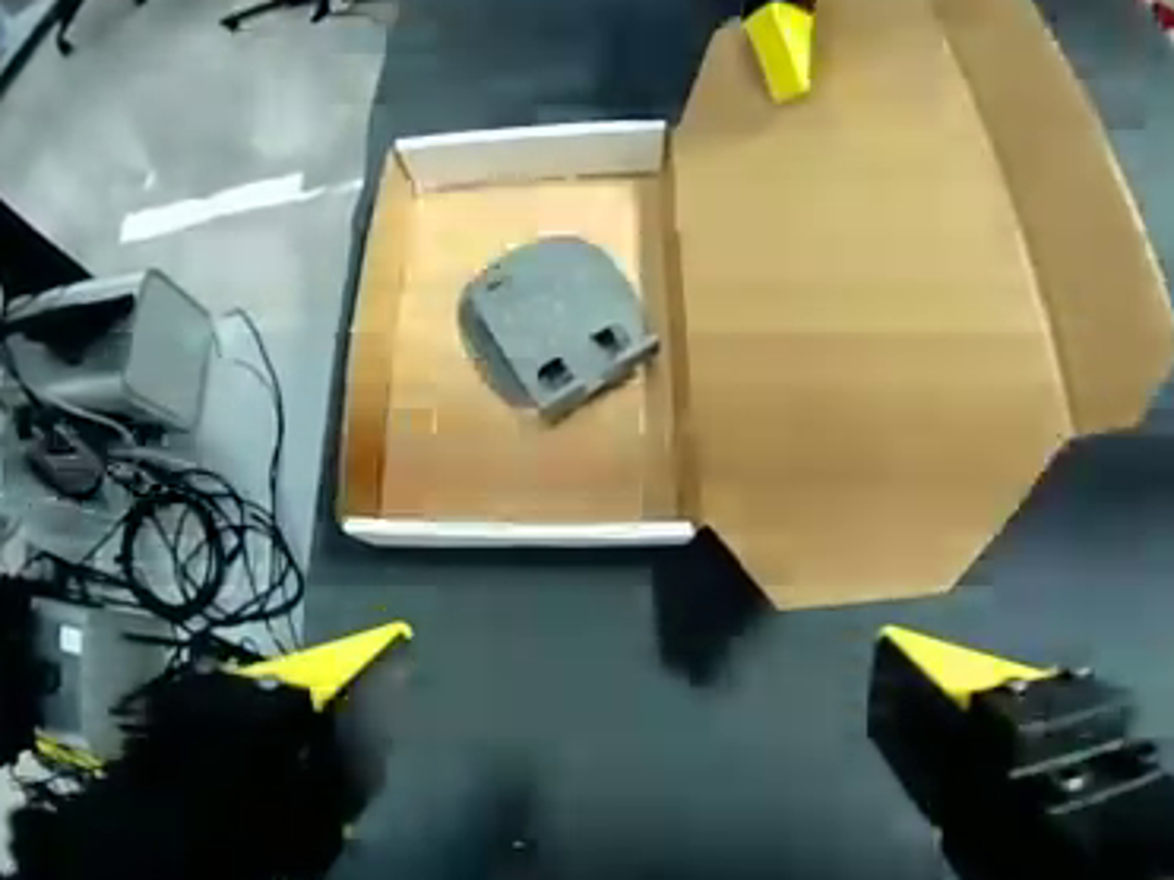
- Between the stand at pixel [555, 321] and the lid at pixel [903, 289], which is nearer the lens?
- The lid.
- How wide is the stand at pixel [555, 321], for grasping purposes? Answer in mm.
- 79 mm.
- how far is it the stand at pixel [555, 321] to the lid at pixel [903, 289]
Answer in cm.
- 16 cm.
